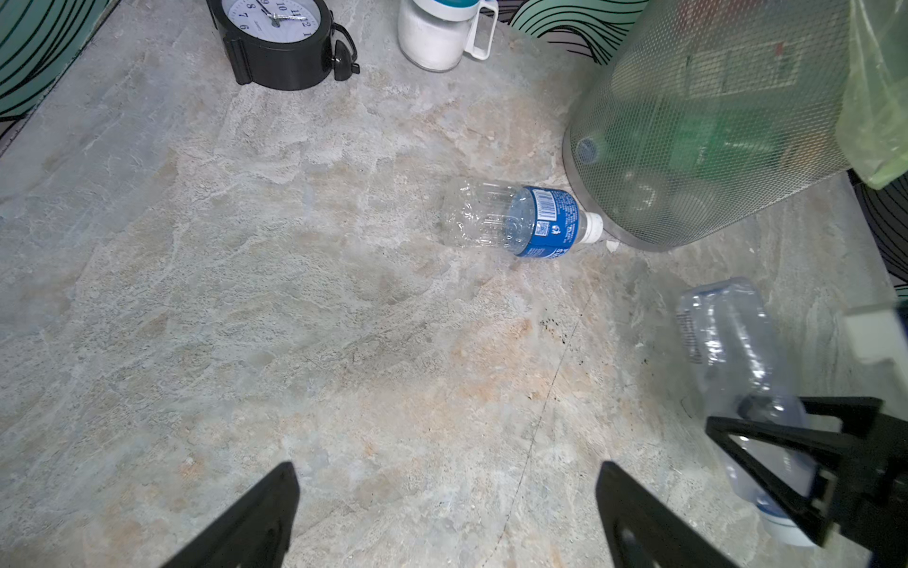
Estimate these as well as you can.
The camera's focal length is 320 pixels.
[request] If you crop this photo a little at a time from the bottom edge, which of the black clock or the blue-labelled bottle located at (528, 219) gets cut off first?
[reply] the blue-labelled bottle
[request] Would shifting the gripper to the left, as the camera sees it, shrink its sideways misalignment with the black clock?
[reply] yes
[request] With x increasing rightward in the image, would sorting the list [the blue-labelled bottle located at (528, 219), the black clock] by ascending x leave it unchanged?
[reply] no
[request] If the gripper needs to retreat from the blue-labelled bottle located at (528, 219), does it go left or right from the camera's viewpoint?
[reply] left
